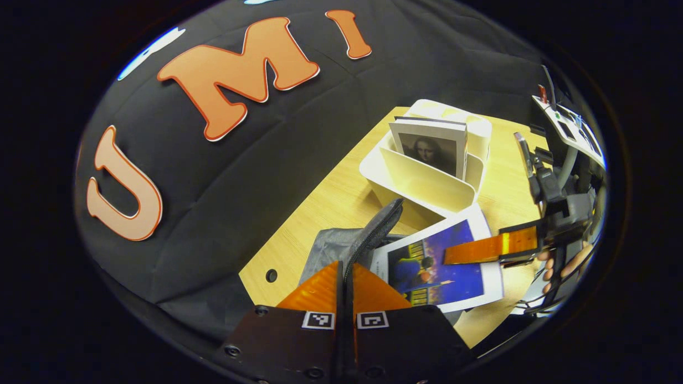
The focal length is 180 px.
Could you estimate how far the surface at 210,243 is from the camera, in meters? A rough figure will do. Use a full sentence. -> The camera is separated from the surface at 210,243 by 0.43 m.
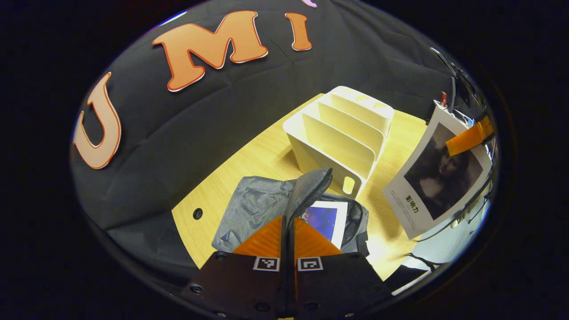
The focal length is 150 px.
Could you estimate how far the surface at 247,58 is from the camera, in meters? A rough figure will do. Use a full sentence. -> The camera is separated from the surface at 247,58 by 0.36 m.
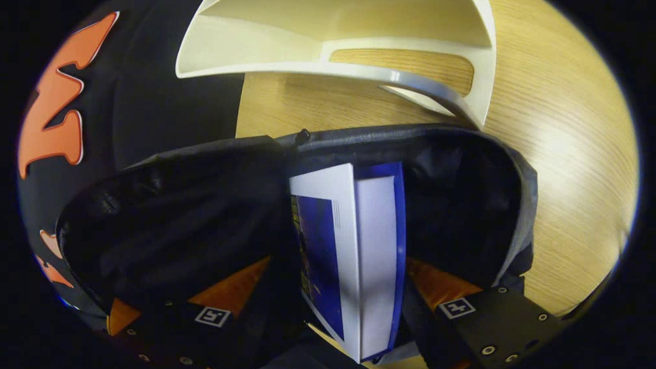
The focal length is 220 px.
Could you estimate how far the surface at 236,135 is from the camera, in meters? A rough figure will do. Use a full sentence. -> The camera is separated from the surface at 236,135 by 0.52 m.
